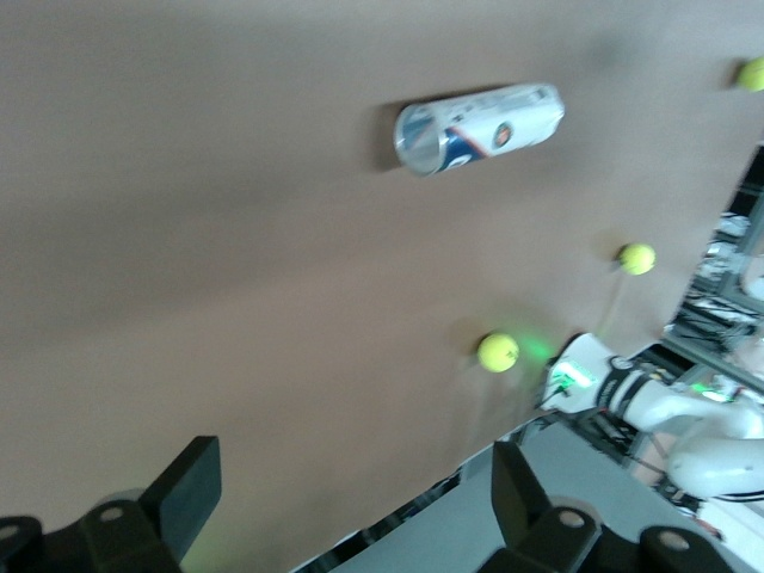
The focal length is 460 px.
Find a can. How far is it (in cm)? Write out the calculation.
Position in the image: (444, 134)
Opposite edges: (470, 95), (488, 157)
Apparent span = √((488 - 470)² + (157 - 95)²) = 65 px
Real span ≈ 6.9 cm
Depth = focal length × real span / apparent span = 460 × 6.9 / 65 = 48.8 cm
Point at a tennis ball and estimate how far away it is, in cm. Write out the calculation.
Position in the image: (497, 349)
Opposite edges: (478, 352), (518, 352)
Apparent span = 518 - 478 = 40 px
Real span ≈ 7.1 cm
Depth = focal length × real span / apparent span = 460 × 7.1 / 40 = 81.7 cm
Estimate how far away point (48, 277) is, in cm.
37.1
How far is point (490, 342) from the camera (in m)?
0.826
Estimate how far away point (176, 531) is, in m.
0.122
